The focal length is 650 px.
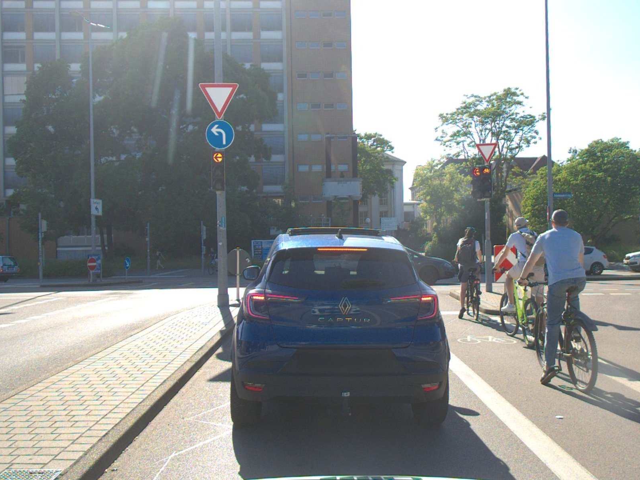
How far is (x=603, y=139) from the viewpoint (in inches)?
1786

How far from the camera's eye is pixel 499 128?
64696 mm

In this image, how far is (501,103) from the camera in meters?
69.1

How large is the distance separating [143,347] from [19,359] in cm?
165

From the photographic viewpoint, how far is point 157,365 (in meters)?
7.33

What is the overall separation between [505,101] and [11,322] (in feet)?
197

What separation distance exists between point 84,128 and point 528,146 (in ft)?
145

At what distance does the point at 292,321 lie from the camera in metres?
4.87

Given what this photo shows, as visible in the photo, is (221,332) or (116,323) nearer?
(221,332)

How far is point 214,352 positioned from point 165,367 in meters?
1.33

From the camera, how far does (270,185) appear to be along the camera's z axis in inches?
3139

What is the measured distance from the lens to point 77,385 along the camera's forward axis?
6319mm

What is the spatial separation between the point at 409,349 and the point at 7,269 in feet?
120

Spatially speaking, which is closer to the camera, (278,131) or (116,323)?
(116,323)

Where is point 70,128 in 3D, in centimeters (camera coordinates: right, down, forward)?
(-1951, -830, 5092)

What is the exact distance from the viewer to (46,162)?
1954 inches

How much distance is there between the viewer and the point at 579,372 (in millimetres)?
6947

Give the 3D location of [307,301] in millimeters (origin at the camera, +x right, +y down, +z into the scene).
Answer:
(-94, 445, 4907)

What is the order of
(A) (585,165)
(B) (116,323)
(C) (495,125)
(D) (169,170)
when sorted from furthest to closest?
(C) (495,125)
(D) (169,170)
(A) (585,165)
(B) (116,323)

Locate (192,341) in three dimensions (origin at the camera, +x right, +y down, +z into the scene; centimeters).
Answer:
(-177, 135, 905)

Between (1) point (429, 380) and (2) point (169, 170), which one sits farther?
(2) point (169, 170)

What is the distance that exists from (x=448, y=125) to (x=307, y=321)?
2753 inches

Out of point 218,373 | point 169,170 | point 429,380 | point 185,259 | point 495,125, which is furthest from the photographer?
point 495,125
